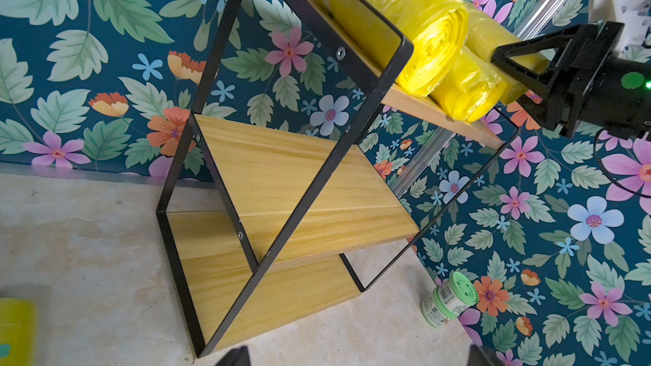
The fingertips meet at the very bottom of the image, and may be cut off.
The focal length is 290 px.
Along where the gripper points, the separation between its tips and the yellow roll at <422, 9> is 5.4 in.
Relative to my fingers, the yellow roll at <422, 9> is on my right.
